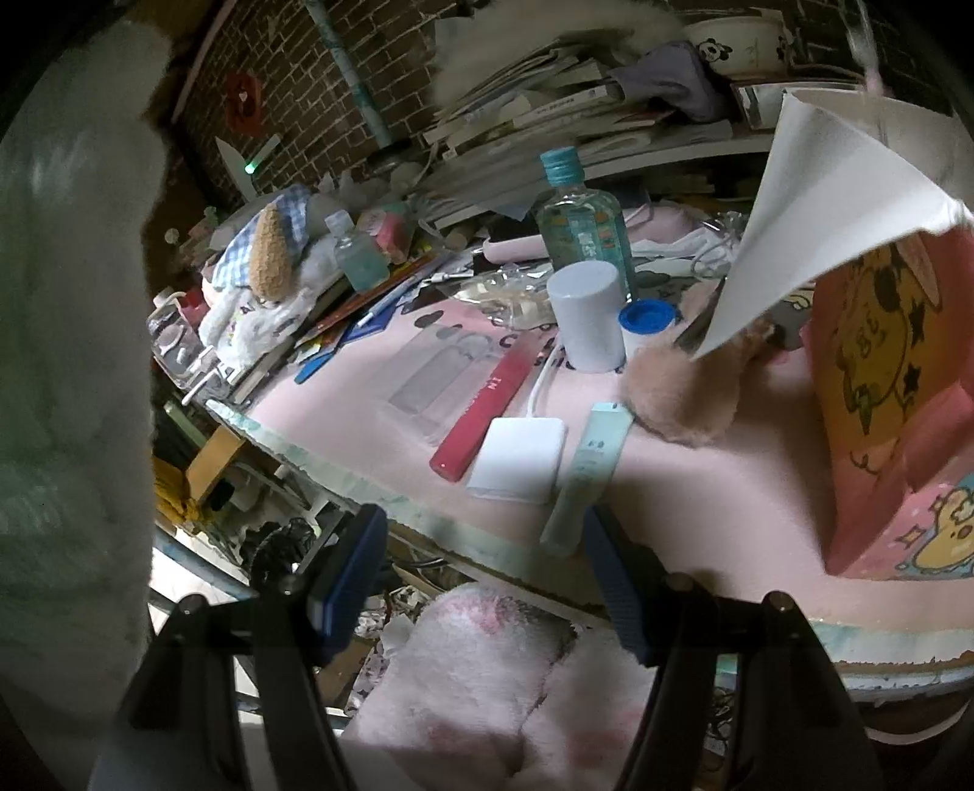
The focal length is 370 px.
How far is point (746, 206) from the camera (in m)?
0.25
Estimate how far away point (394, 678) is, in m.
0.29
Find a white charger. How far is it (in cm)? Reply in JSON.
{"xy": [518, 459], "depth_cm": 17.1}
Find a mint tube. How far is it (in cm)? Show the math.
Position in the image: (584, 471)
Edge pixels: (567, 471), (604, 486)
Apparent span = sqrt((604 - 567)^2 + (486 - 471)^2) = 40 px
True span ≈ 1.7 cm
Distance = focal length * true span / apparent span = 370 * 1.7 / 40 = 15.7 cm
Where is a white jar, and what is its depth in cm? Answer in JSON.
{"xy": [588, 316], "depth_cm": 17.8}
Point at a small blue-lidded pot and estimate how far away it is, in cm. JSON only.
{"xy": [646, 320], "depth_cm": 17.0}
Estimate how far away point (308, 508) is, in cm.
136.1
